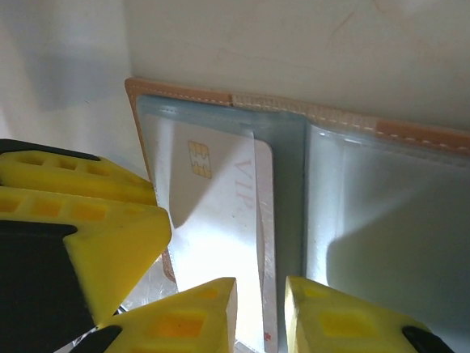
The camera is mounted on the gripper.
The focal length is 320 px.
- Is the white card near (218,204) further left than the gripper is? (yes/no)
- Yes
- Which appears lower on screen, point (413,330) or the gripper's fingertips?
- Point (413,330) is lower in the photo.
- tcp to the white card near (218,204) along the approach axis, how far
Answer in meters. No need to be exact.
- 0.02m along the approach axis.
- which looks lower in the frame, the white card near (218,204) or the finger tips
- The finger tips are lower in the frame.
